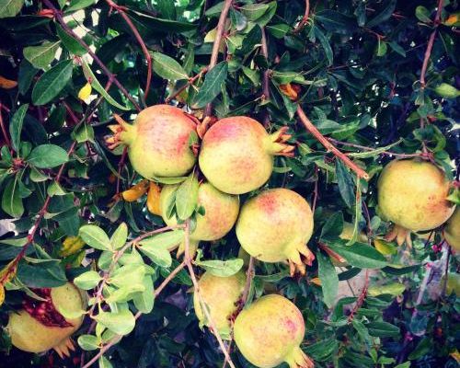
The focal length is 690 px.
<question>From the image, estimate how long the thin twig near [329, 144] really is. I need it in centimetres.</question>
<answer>9.7 cm</answer>
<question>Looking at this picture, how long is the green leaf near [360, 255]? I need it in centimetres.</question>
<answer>6.7 cm</answer>
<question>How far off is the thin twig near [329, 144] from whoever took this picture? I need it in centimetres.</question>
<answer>69.0 cm</answer>
